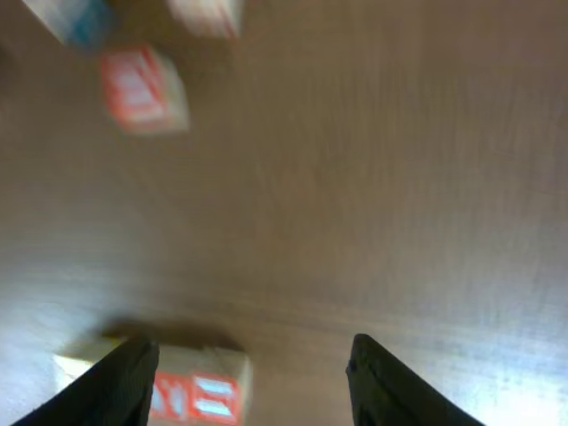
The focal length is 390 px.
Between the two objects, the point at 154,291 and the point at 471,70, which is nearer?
the point at 471,70

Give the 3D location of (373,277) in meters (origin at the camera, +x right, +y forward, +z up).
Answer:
(0.052, 0.234, -0.038)

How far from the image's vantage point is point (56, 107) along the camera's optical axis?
246 millimetres

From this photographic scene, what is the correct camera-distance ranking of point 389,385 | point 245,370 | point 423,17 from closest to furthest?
point 389,385, point 423,17, point 245,370

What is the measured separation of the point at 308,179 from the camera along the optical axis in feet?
0.759

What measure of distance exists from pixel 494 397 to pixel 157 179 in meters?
0.242

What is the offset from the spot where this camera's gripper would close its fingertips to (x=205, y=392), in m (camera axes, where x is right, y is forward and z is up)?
(-0.038, 0.130, -0.072)

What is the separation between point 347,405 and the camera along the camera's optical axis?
247mm

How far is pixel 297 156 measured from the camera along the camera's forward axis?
0.230 m

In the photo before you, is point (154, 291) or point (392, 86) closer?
point (392, 86)

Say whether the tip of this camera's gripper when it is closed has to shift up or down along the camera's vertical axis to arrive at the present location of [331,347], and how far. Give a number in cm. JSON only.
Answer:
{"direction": "down", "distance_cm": 4.9}

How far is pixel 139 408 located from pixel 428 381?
206 mm

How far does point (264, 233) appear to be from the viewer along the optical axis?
239mm

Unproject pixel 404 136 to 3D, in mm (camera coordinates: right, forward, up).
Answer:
(67, 221, 43)

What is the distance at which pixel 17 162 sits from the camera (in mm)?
256

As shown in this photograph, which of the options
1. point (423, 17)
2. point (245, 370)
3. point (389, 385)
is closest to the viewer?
point (389, 385)

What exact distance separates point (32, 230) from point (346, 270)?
0.726 ft

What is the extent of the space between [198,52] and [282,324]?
0.581ft

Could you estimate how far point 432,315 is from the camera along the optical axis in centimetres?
23.3

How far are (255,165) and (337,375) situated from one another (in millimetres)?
142

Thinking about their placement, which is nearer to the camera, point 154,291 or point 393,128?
point 393,128

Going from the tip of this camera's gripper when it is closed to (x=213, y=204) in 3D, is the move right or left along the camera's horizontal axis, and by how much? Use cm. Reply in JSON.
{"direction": "left", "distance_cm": 3.6}

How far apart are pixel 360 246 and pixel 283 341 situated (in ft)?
0.257

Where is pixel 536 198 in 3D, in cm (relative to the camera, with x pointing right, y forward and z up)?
(13.5, 21.7, 0.8)

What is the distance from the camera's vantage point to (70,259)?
260 mm

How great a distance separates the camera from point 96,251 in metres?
0.256

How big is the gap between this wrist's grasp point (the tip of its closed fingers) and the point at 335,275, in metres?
0.148
